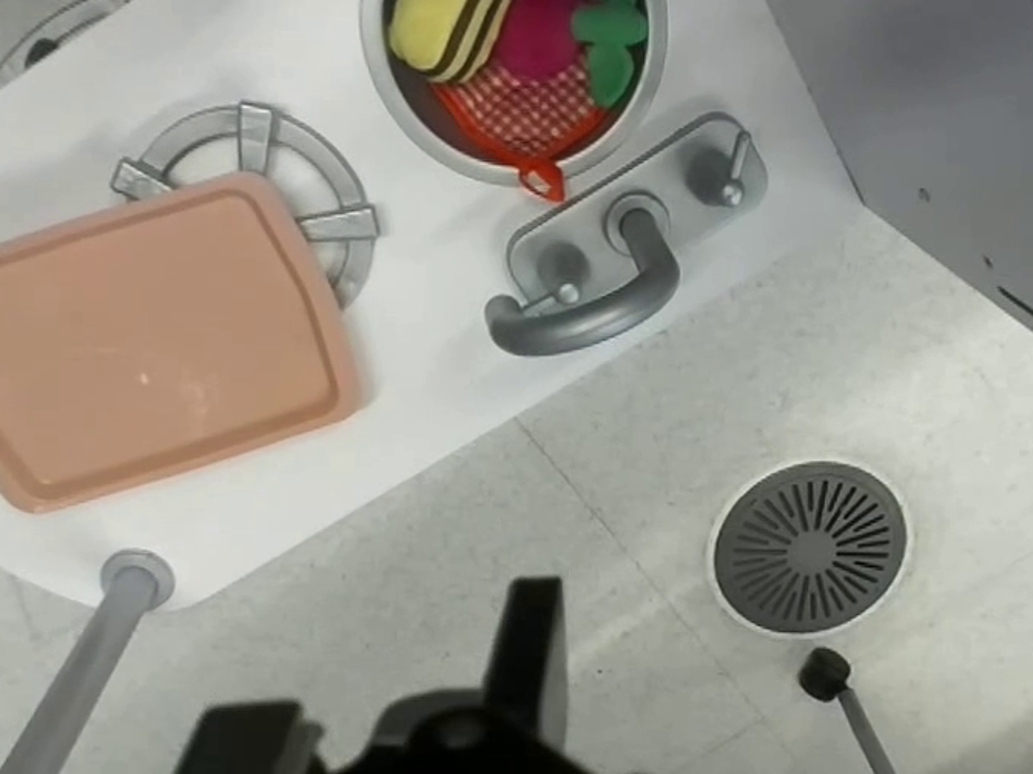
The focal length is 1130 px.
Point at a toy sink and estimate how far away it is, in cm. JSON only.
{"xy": [375, 56], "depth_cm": 60.3}
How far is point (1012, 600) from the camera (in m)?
1.317
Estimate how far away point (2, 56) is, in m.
0.982
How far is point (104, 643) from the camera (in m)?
0.653
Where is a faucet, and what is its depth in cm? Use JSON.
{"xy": [598, 319], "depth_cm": 51.9}
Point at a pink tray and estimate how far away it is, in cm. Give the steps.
Position in the image: (128, 344)
Edges: (67, 222), (150, 481)
Size in the image = √((150 − 67)² + (481 − 222)²) = 272 px
Real size ≈ 14.9 cm
Depth = focal length × real size ÷ size in the image = 1130 × 14.9 ÷ 272 = 61.9 cm
